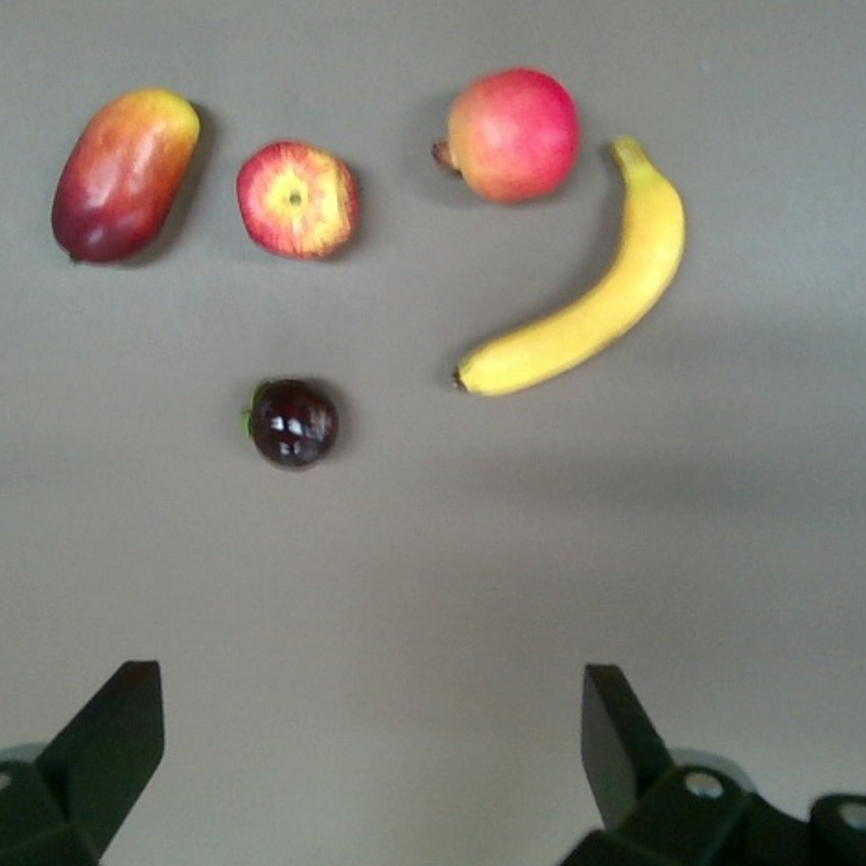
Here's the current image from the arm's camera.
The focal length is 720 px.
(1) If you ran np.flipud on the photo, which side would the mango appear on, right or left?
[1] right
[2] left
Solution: 2
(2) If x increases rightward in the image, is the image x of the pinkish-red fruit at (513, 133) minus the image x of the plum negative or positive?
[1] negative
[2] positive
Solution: 2
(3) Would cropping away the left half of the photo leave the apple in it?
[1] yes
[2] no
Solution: 2
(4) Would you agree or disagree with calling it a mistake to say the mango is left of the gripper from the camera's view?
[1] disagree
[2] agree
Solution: 1
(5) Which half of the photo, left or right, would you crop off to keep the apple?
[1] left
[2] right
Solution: 2
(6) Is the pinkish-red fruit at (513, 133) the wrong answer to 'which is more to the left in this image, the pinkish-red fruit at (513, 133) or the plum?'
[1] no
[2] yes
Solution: 2
